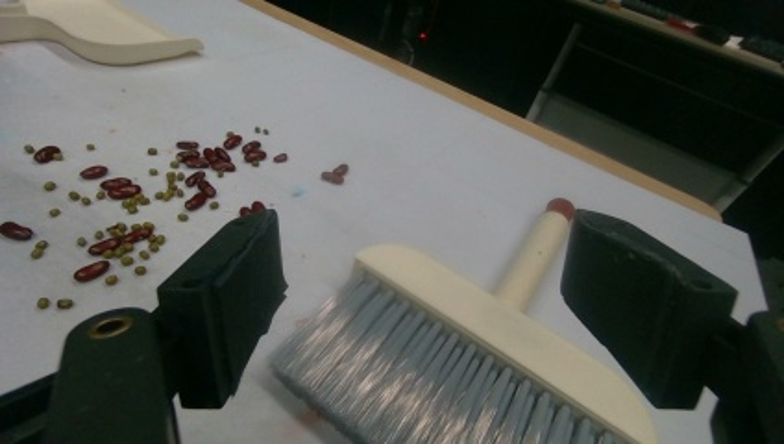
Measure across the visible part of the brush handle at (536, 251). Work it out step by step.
Actual size ≈ 2.1 cm
Edges: (524, 244), (551, 260)
Size in the image = sqrt((551 - 524)^2 + (260 - 244)^2) = 31 px
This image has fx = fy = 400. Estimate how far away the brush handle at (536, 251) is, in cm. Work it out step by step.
Distance = focal length * actual size / size in the image = 400 * 2.1 / 31 = 27.1 cm
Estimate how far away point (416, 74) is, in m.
0.57
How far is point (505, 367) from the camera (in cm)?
20.1
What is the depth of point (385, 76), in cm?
48.6
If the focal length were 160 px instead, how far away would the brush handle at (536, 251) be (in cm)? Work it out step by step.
Distance = focal length * actual size / size in the image = 160 * 2.1 / 31 = 10.8 cm
